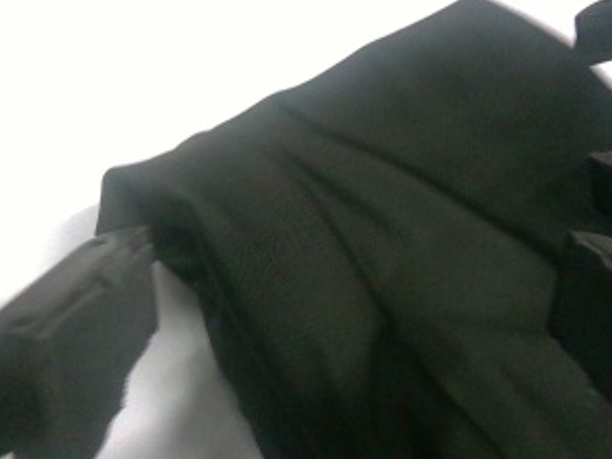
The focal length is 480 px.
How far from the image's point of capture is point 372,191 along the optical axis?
0.569 ft

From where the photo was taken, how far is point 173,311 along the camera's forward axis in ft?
0.406

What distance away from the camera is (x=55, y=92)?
0.157m

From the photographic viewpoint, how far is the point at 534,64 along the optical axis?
0.211m

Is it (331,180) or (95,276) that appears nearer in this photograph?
(95,276)

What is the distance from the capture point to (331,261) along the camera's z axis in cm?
15.7

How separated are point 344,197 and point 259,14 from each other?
0.091 meters

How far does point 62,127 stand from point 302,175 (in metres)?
0.080

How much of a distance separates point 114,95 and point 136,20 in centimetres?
3.7

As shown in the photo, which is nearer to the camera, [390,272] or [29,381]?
[29,381]

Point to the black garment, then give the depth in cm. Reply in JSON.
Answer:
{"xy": [372, 245], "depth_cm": 16.4}

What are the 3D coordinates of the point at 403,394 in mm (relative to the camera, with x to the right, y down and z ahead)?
(28, 47, 135)

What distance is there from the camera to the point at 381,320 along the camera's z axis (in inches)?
5.91

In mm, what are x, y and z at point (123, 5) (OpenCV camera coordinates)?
(-70, -86, 182)

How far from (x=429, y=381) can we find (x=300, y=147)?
0.301 feet

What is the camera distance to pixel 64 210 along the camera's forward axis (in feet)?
0.438

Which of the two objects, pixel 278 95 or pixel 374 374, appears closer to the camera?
pixel 374 374

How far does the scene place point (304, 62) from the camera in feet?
0.635
